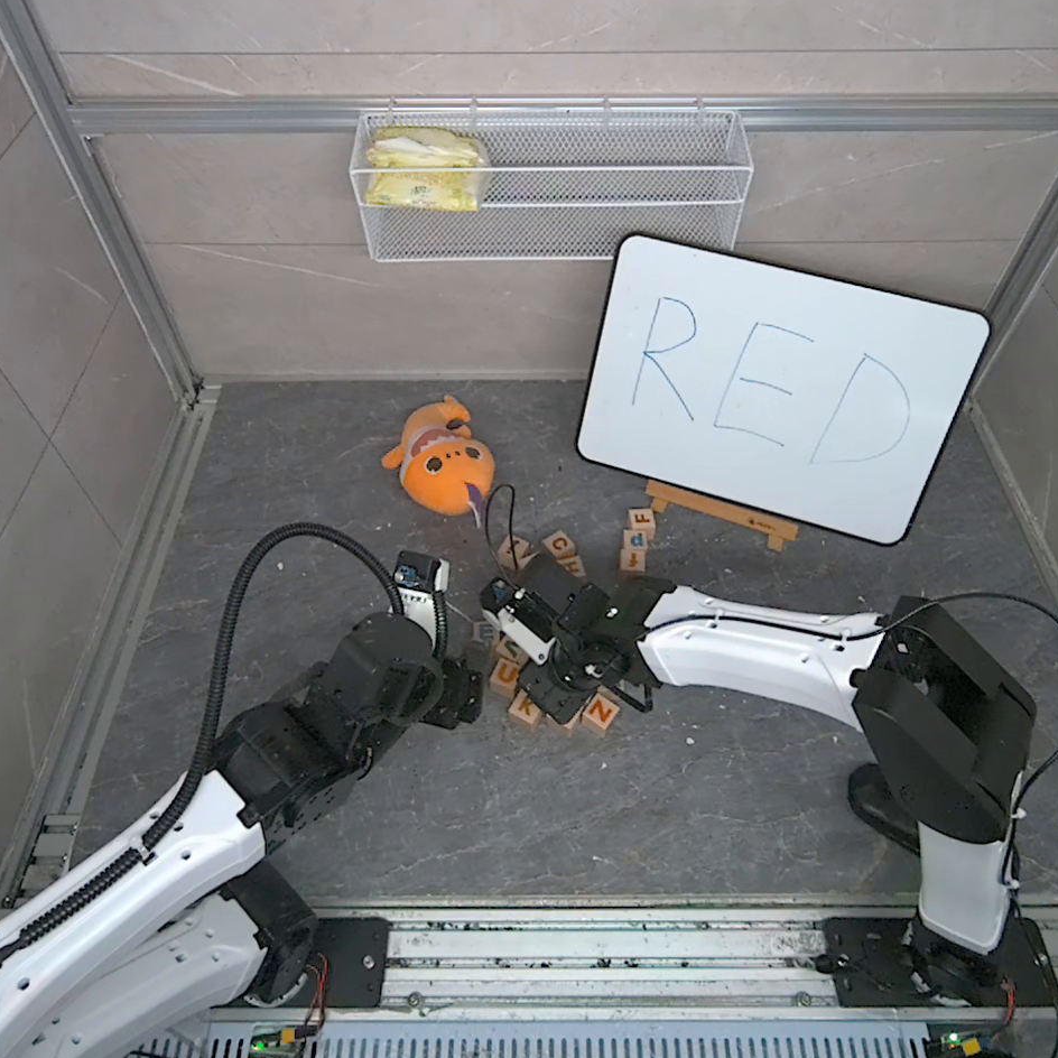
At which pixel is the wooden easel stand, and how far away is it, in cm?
(778, 531), 101.0 cm
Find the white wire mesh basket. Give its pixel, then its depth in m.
(473, 181), 0.894 m
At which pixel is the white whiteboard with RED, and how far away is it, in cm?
(716, 376), 97.3 cm
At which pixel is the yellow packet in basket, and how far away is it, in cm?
(434, 170), 89.4 cm
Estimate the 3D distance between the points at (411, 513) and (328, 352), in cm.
32.5
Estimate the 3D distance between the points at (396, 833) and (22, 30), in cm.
91.4
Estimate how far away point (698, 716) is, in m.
0.906
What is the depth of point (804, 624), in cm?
55.6
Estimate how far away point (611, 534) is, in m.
1.056
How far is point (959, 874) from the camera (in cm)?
57.9
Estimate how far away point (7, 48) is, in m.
0.859
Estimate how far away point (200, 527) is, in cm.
108.4
